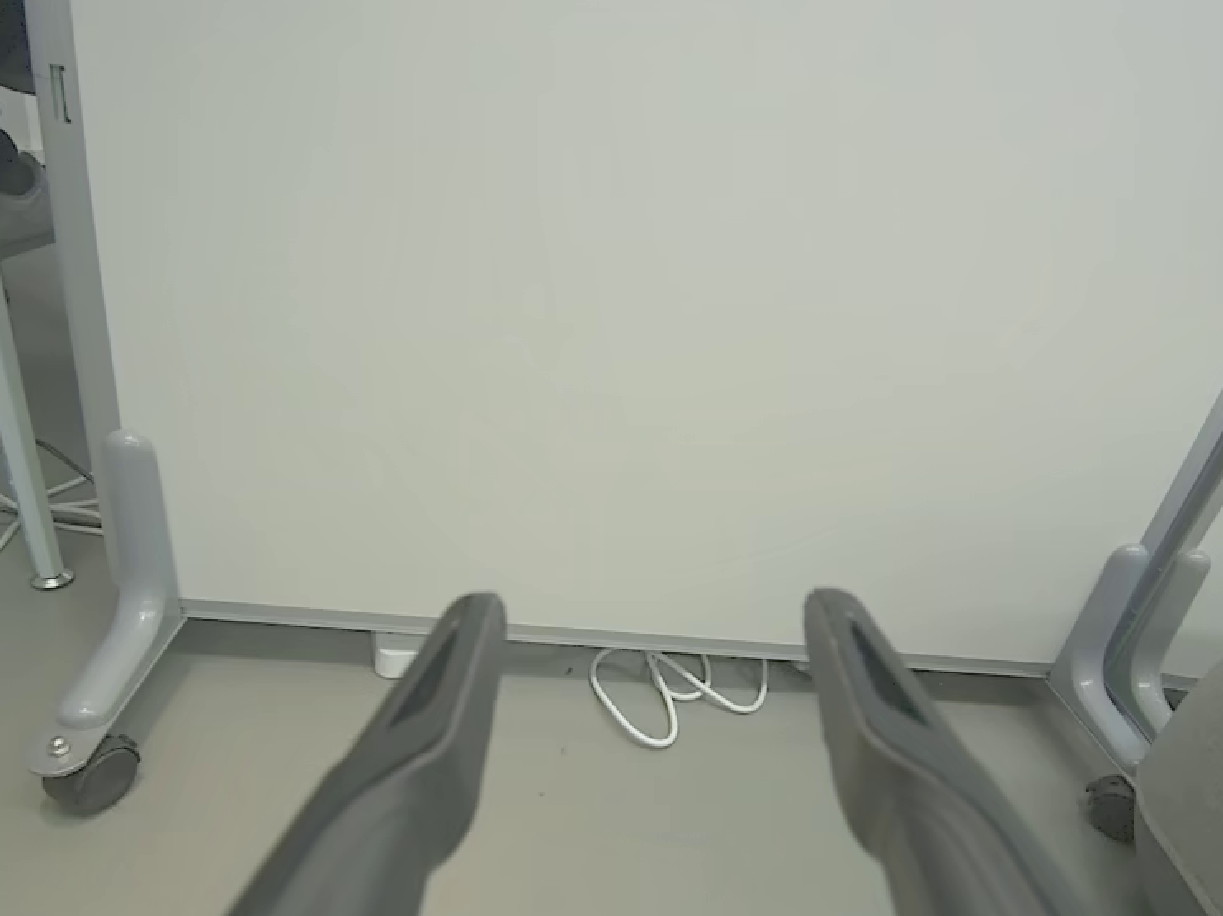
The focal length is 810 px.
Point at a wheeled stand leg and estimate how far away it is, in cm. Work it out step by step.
Position in the image: (81, 756)
Opposite edges: (75, 812), (158, 475)
Apparent size = √((158 - 75)² + (812 - 475)²) = 347 px
Actual size ≈ 27.7 cm
Distance from the camera = focal length · actual size / apparent size = 810 · 27.7 / 347 = 64.7 cm
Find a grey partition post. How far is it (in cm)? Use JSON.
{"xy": [1109, 669], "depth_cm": 91.8}
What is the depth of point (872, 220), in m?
0.63
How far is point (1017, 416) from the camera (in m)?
0.74
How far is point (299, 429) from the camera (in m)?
0.67
